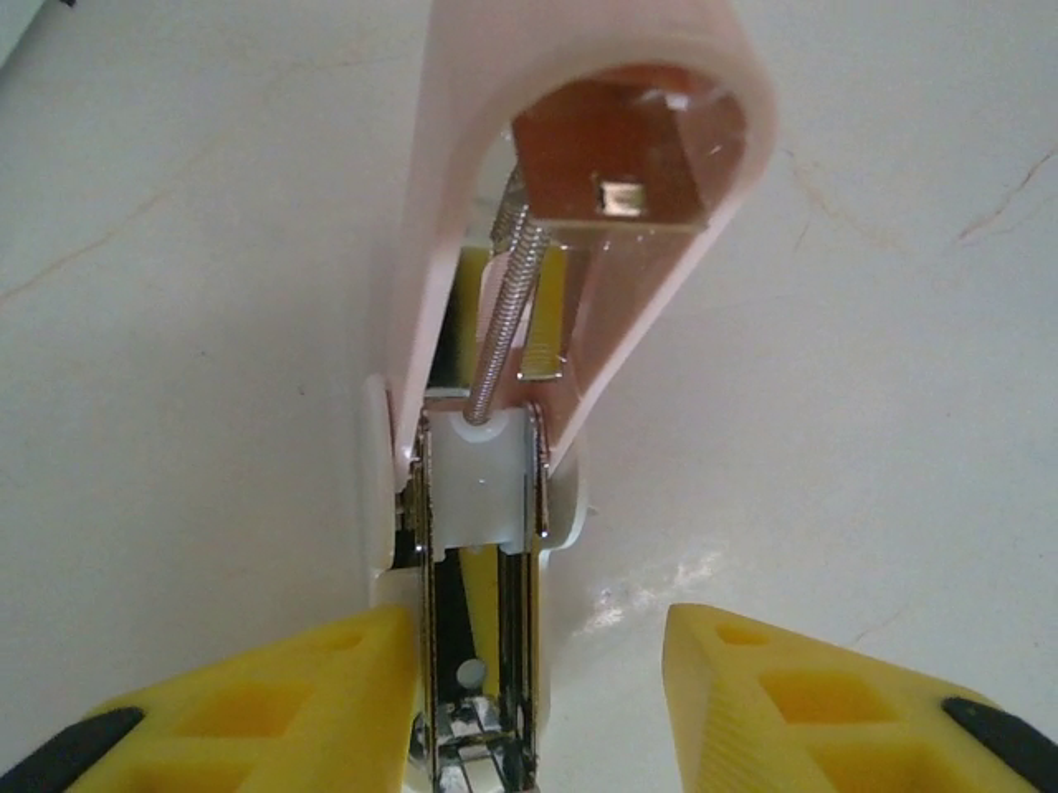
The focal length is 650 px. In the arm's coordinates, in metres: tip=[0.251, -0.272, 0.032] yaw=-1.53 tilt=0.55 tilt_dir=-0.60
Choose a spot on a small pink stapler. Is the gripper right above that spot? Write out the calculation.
Small pink stapler: pixel (597, 132)
Where the gripper would land: (540, 637)
Gap right in the picture ≈ -0.009 m (as if seen from straight overhead; perspective puts the point's pixel right of the landing spot)
Gap up in the picture ≈ 0.057 m
Picture right, in the arm's axes = (cos(yaw), sin(yaw)) = (cos(-1.53), sin(-1.53)) = (0.041, -0.999)
Picture up, in the arm's axes = (-sin(yaw), cos(yaw)) = (0.999, 0.041)
Move = gap right · picture right + gap up · picture up = -0.009 · (0.041, -0.999) + 0.057 · (0.999, 0.041) = (0.057, 0.011) m
Target = tip + move = (0.251, -0.272) + (0.057, 0.011) = (0.308, -0.261) m
Length of the move = √(0.057² + 0.011²) = 0.058 m
Lined up (within 0.02 m)? 0.058 ≥ 0.02, so no
